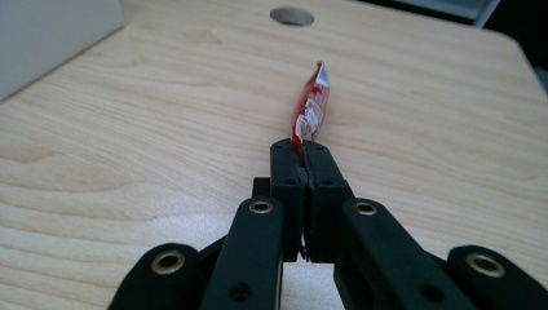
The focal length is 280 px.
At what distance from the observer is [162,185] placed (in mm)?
155

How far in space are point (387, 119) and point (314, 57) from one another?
0.093m

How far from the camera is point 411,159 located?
0.609 ft

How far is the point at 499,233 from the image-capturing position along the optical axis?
0.155 m

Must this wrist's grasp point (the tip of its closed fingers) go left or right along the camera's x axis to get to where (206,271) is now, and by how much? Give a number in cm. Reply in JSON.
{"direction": "left", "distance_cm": 2.4}

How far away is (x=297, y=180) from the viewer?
8.4cm

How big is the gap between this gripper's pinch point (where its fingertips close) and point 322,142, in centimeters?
8.1

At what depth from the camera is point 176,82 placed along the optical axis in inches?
8.49

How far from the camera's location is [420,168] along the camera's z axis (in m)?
0.181

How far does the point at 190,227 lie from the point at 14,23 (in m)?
0.175

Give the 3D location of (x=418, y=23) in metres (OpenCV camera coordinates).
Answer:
(0.172, -0.156, 0.331)

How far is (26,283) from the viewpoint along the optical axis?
0.118 m

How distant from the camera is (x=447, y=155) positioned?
0.191 metres

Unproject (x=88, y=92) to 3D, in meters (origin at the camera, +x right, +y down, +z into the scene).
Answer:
(-0.132, -0.045, 0.199)

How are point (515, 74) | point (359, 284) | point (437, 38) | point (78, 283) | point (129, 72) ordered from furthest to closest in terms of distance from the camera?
point (437, 38)
point (515, 74)
point (129, 72)
point (78, 283)
point (359, 284)

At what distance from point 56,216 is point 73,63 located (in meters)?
0.139

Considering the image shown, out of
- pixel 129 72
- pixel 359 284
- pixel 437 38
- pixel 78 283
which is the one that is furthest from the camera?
pixel 437 38

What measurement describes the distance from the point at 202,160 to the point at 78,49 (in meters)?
0.154

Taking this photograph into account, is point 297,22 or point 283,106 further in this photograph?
point 297,22

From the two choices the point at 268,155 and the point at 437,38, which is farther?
the point at 437,38

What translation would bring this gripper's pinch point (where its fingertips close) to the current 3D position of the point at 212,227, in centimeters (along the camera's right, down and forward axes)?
(-4.0, 3.0, 2.9)

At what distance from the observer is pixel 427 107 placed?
8.81 inches

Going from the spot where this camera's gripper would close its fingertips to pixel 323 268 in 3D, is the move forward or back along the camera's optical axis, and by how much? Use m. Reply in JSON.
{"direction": "forward", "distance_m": 0.021}

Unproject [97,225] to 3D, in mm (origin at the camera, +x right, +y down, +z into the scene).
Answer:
(-86, 35, 137)

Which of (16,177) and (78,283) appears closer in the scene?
(78,283)

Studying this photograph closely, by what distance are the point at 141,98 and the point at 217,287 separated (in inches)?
7.22

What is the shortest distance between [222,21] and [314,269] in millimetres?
256
